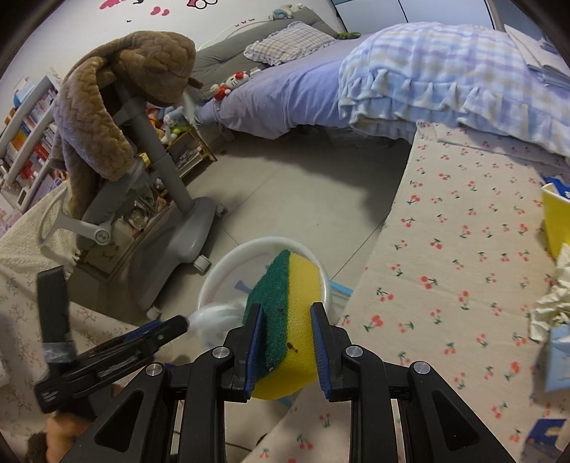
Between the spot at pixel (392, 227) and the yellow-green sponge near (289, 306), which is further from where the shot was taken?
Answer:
The spot at pixel (392, 227)
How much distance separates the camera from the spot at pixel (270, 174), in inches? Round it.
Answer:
41 in
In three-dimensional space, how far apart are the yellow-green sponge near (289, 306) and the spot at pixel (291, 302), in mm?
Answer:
4 mm
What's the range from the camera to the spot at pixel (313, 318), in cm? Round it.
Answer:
10 cm
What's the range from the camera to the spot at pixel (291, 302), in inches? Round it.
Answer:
4 in
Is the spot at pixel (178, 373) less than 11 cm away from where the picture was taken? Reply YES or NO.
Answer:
YES
